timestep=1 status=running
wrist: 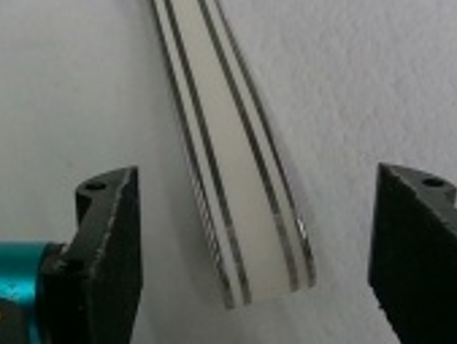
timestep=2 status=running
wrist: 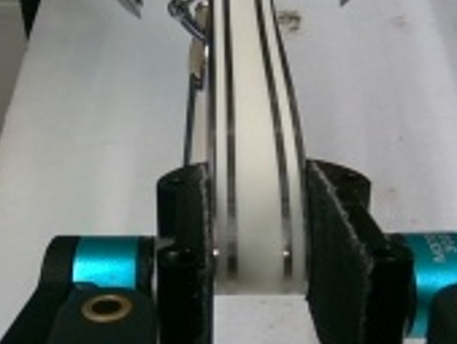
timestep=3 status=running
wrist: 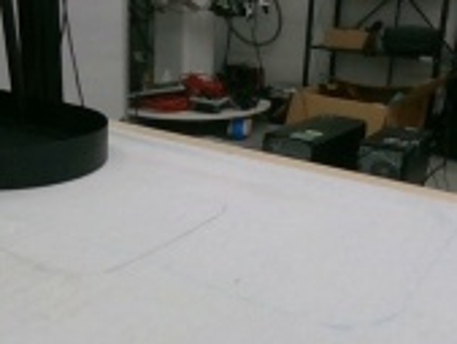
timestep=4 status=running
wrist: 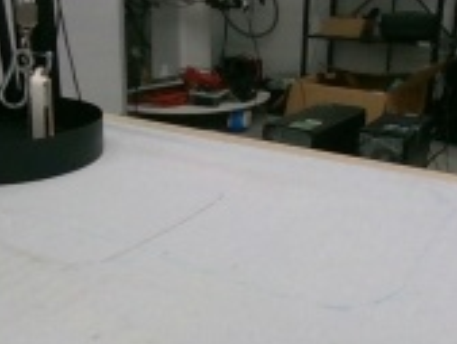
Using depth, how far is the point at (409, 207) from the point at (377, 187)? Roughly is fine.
about 4 cm
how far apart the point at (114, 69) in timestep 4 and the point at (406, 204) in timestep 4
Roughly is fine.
about 228 cm
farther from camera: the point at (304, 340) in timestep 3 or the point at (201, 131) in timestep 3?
the point at (201, 131) in timestep 3
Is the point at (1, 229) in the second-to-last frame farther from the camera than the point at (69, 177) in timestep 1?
yes
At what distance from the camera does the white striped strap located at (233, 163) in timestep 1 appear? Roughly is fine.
about 12 cm
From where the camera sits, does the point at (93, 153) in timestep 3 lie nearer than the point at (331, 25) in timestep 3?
yes
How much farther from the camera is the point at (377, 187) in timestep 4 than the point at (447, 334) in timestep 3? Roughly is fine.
14 cm
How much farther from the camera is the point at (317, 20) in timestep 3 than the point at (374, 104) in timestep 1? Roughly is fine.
318 cm
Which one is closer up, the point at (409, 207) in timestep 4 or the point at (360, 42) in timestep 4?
the point at (409, 207) in timestep 4
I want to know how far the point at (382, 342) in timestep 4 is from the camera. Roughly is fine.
about 23 cm
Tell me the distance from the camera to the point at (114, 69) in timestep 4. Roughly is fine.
about 253 cm
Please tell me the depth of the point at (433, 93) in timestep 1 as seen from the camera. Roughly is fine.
about 14 cm
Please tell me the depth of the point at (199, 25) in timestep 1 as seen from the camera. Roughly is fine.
about 13 cm
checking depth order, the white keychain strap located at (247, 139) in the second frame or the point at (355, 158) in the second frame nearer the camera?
the white keychain strap located at (247, 139) in the second frame
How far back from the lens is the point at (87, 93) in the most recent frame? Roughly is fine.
about 246 cm
